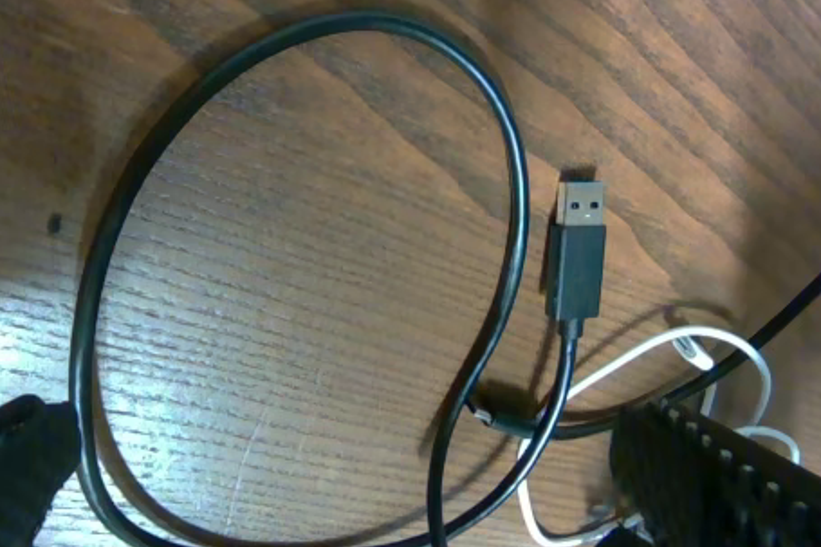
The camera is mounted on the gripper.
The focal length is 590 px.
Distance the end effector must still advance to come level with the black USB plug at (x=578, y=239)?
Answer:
7.5 centimetres ahead.
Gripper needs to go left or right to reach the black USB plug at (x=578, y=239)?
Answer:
My answer: right.
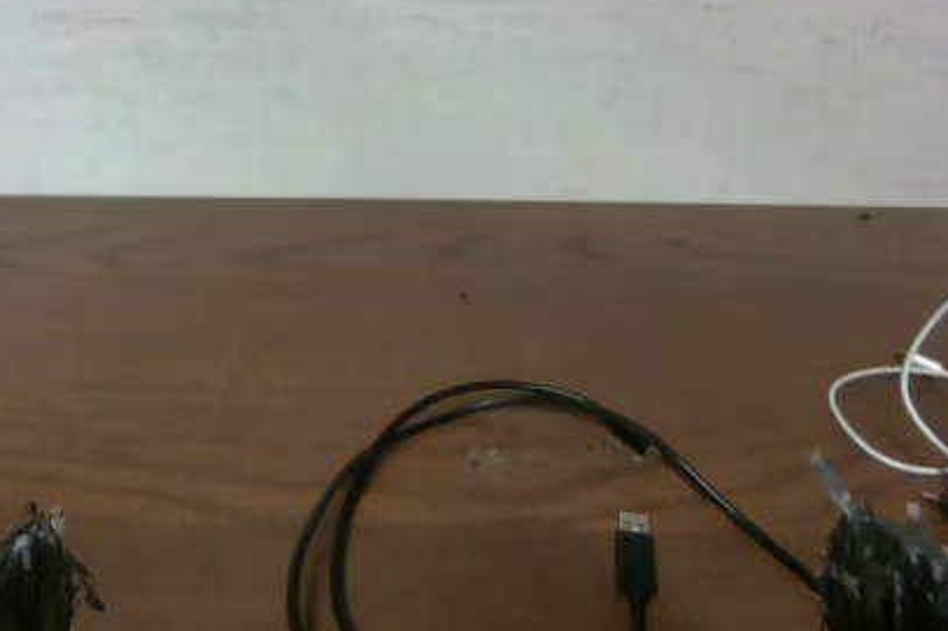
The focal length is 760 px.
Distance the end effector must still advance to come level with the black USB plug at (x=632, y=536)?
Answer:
17.3 centimetres ahead.
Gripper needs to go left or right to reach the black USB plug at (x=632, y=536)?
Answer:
My answer: right.
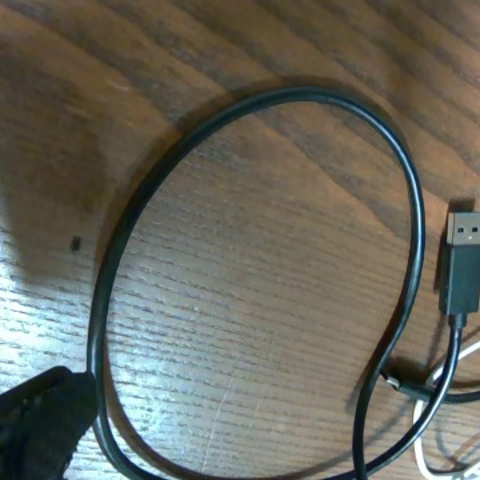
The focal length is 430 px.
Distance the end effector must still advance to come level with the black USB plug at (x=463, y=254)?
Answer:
7.5 centimetres ahead.
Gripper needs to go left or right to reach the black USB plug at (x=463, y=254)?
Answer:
My answer: right.
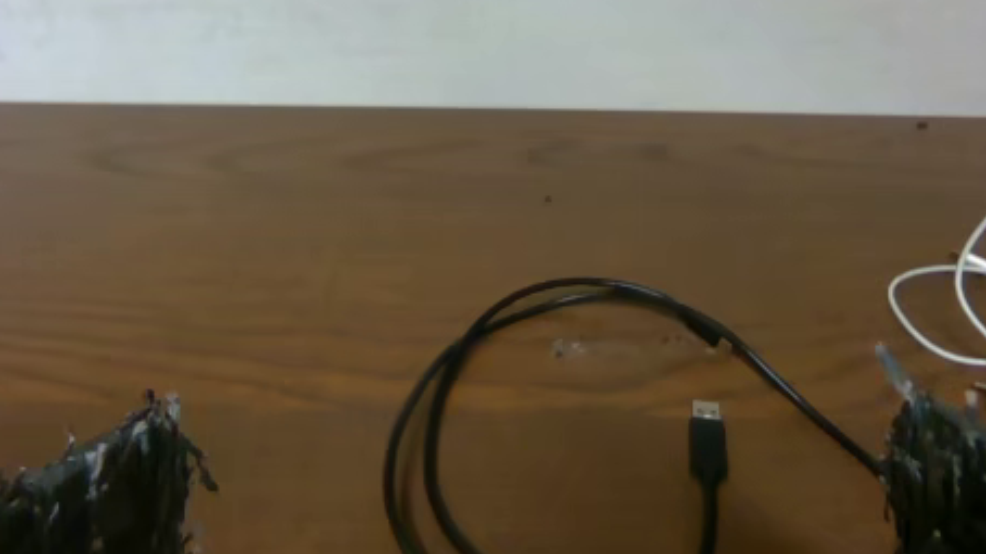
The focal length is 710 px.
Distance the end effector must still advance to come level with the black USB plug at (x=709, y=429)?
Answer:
16.9 centimetres ahead.
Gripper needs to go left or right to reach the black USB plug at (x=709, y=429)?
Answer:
My answer: right.
